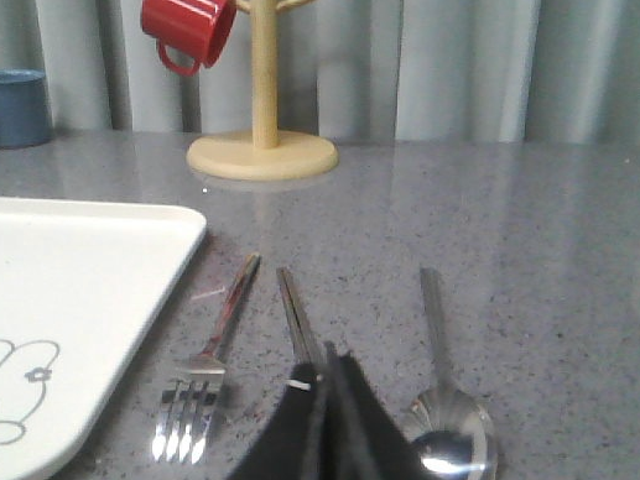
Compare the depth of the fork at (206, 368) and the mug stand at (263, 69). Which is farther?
The mug stand.
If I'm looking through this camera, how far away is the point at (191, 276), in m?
Approximately 0.368m.
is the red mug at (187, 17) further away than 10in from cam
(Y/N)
Y.
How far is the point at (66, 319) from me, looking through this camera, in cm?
Approximately 31.7cm.
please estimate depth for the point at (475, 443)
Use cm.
Approximately 24.1cm.
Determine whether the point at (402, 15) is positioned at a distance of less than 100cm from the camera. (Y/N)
Y.
